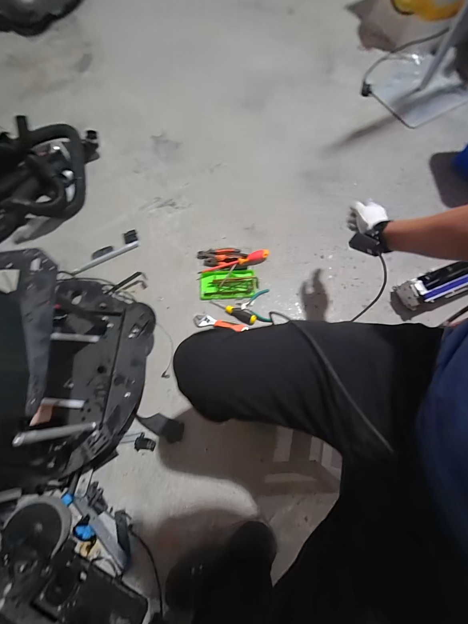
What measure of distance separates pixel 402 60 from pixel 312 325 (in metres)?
1.57

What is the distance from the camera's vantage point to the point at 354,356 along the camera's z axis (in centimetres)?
35.8

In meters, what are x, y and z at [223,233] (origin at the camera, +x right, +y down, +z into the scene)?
(-0.041, -0.292, 0.996)

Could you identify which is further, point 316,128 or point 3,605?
point 316,128

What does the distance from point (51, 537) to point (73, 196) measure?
1.10m

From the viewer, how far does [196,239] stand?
1.00 metres

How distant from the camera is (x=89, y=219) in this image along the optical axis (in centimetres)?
102.7

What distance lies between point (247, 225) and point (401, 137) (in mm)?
796

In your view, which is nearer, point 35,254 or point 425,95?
point 35,254

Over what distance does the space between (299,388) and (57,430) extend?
524mm

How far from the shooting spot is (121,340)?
77.3 cm

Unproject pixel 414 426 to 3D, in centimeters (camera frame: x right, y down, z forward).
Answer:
(21.4, 13.6, 31.7)

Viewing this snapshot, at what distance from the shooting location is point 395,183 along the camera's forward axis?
42.16 inches

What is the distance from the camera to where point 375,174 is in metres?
1.07

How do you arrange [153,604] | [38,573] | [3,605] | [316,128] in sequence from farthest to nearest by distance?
1. [316,128]
2. [153,604]
3. [38,573]
4. [3,605]

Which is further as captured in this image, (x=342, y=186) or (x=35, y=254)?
(x=342, y=186)

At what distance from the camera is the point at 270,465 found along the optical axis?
76.2 cm

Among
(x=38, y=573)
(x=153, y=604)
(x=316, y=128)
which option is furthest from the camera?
(x=316, y=128)

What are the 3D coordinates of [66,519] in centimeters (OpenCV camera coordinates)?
(-45.3, 56.1, 72.1)

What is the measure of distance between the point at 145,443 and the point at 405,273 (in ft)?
3.27

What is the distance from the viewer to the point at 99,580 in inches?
26.24

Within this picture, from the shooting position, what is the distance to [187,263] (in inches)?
38.15

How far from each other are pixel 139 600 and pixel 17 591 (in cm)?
27.4
